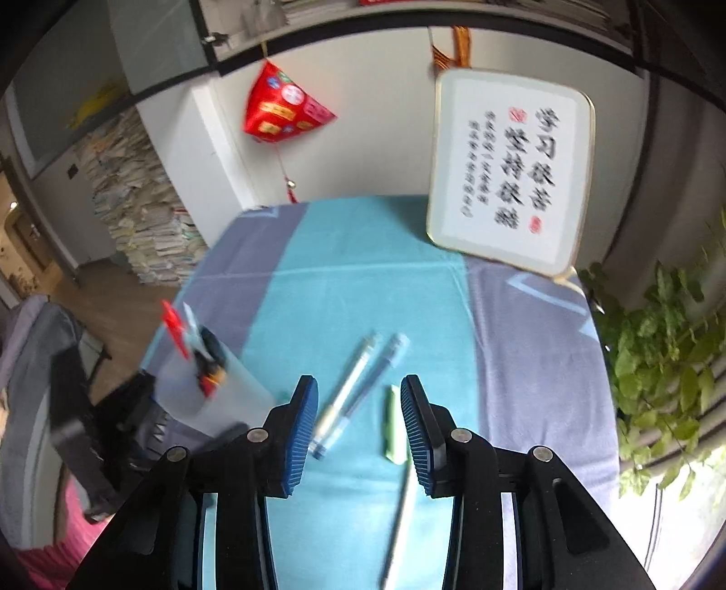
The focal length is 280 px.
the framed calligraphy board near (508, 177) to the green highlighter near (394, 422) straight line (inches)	11.3
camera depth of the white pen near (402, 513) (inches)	7.0
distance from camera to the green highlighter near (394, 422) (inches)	8.6
